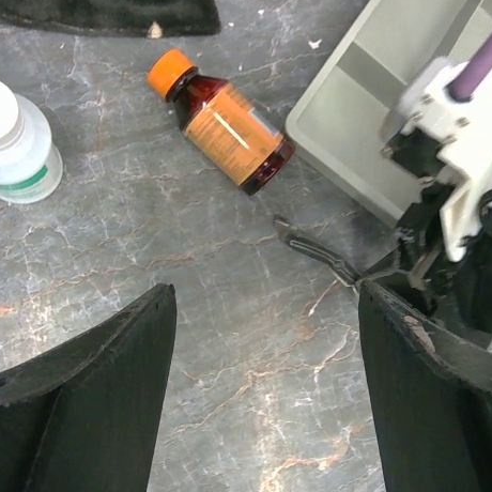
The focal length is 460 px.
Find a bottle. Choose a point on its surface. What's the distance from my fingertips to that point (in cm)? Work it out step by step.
Where the fingertips would meet: pixel (265, 294), depth: about 14.9 cm
Bottle: pixel (228, 128), depth: about 27.9 cm
Forward = object depth - fingertip depth = 27.9 - 14.9 = 13.0 cm
Right of the fingertips: about -2.4 cm
Down from the fingertips: about -8.4 cm
Distance = sqrt(forward^2 + right^2 + down^2) = sqrt(13.0^2 + (-2.4)^2 + (-8.4)^2) = 15.7 cm
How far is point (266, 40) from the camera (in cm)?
33.8
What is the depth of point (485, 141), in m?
0.174
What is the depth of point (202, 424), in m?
0.299
